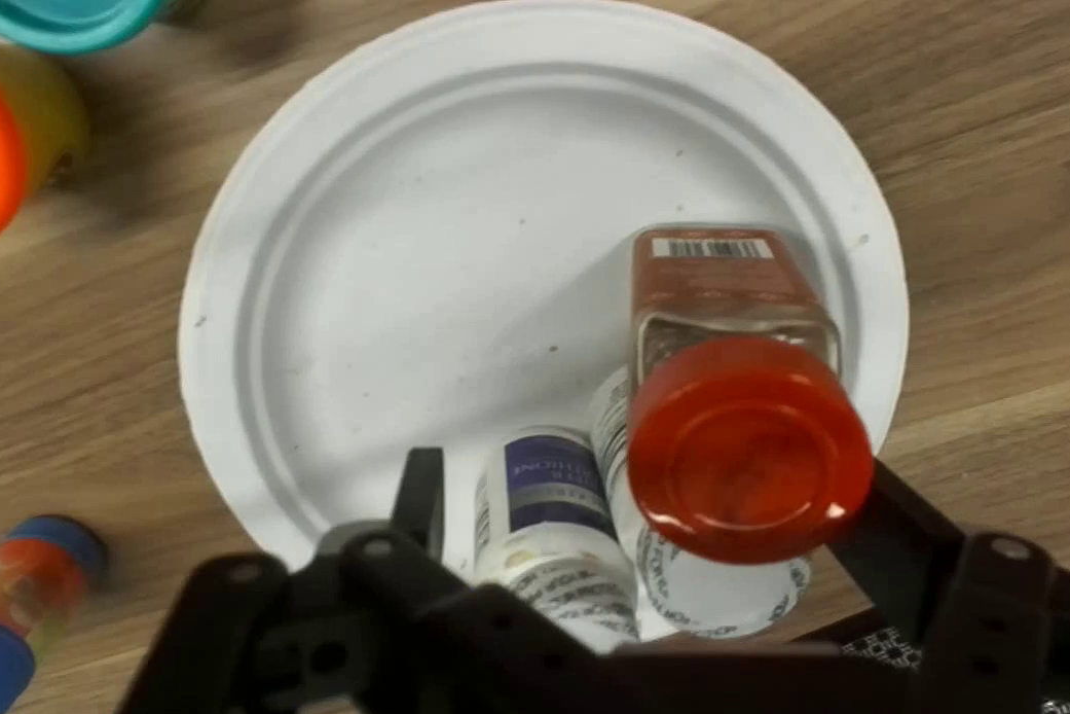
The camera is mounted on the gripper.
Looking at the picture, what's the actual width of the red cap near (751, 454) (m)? Just about 0.042 meters.
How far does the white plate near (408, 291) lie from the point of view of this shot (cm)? That's 23.5 centimeters.
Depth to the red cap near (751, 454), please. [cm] About 13.6 centimeters.
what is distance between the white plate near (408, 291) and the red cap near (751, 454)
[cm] The distance is about 13.0 centimeters.
